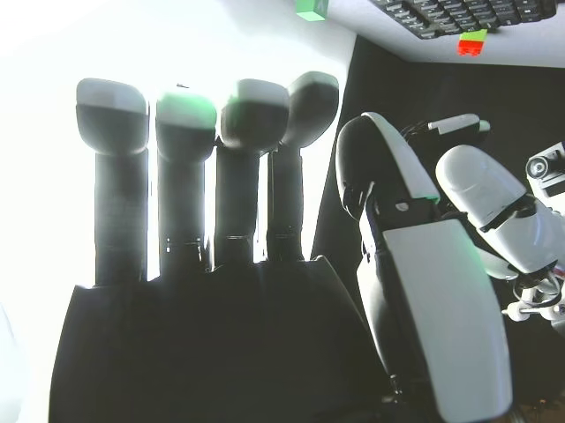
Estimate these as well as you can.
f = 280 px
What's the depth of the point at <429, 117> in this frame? It's 581 millimetres away.
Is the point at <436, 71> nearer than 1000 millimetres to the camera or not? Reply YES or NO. YES
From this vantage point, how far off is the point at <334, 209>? The depth is 613 millimetres.
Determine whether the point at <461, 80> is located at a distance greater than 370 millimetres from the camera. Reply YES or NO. YES
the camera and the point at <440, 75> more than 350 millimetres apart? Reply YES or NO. YES
